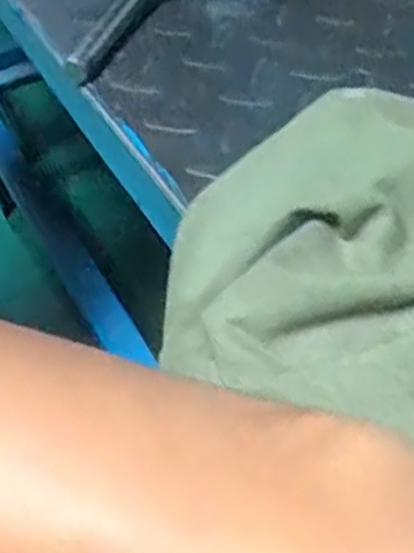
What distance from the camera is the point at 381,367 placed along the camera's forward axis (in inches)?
8.06

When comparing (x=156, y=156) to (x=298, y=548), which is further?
(x=156, y=156)

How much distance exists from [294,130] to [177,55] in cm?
12.8

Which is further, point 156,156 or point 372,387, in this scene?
point 156,156

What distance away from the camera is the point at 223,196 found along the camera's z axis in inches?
11.11

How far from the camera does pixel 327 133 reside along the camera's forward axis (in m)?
0.267

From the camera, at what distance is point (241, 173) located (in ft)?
0.927

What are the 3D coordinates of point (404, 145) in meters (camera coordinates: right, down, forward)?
(0.065, -0.044, 0.250)

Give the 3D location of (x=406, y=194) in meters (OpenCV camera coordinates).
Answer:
(0.064, -0.026, 0.240)

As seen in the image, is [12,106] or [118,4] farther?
[12,106]

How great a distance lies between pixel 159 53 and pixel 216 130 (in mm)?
75

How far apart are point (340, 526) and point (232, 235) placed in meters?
0.135

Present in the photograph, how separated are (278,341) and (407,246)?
52mm

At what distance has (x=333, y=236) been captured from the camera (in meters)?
0.248

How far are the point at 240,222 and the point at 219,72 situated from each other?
5.20 inches

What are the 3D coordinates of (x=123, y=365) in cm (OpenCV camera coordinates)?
(-2.0, 2.1, 18.3)

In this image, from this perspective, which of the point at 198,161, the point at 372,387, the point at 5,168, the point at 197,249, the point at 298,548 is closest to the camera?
the point at 298,548

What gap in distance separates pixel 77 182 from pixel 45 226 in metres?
0.142

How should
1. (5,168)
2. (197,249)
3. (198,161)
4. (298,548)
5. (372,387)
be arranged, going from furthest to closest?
(5,168) > (198,161) > (197,249) > (372,387) > (298,548)

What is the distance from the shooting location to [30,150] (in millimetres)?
1464

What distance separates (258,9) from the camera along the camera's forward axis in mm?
413

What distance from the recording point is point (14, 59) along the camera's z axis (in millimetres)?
1283

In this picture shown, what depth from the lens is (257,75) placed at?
1.218 feet
